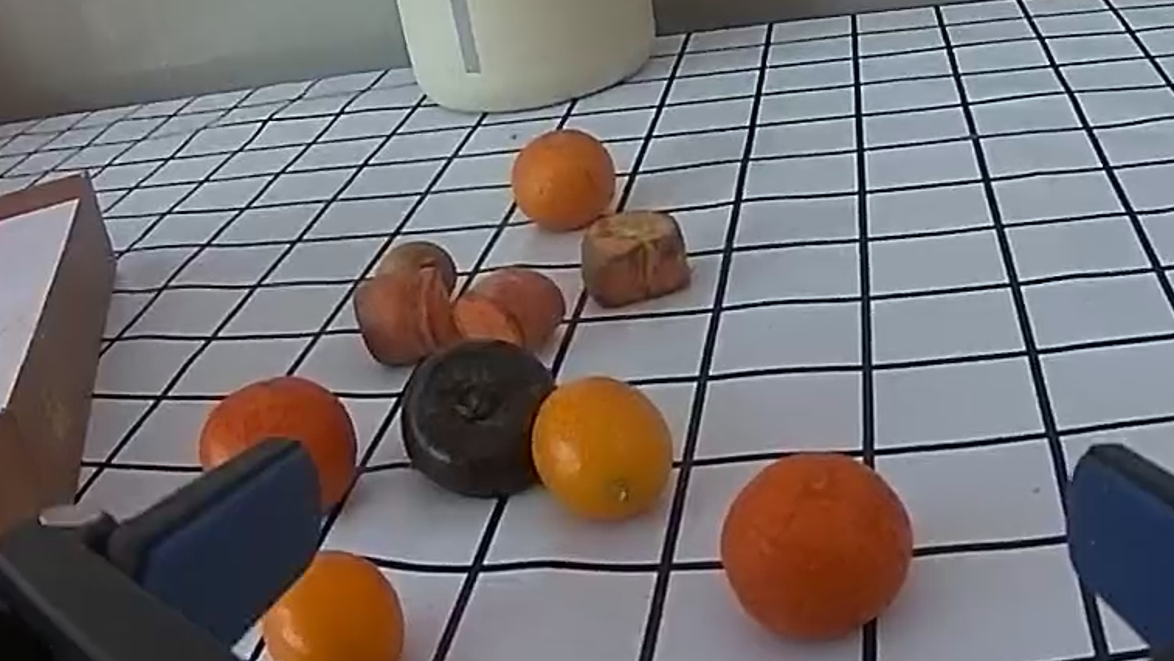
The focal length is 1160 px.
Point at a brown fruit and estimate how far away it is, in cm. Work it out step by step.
Position in the image: (635, 255)
Edge pixels: (582, 268), (684, 242)
Apparent size = √((684 - 582)² + (268 - 242)²) = 105 px
True size ≈ 3.4 cm
Depth = focal length × true size / apparent size = 1160 × 3.4 / 105 = 37.6 cm
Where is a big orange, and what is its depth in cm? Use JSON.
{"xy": [290, 402], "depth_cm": 28.2}
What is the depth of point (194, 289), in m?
0.435
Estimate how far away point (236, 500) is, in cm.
10.6
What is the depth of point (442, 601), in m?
0.254
